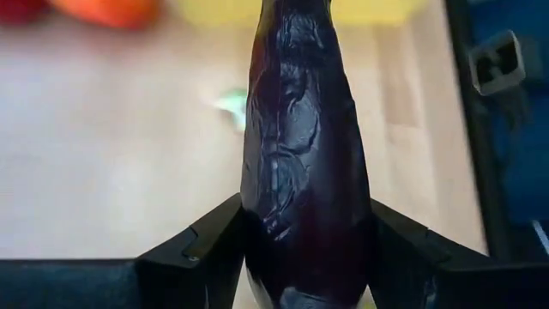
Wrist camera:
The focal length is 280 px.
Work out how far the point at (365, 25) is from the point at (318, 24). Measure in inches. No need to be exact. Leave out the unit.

9

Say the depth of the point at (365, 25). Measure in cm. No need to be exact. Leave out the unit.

29

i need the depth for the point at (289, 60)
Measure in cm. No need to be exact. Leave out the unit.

8

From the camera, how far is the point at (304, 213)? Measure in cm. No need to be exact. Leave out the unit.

8

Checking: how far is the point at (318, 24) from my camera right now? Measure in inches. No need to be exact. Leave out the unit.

3

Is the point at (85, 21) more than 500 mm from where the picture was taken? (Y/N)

N.

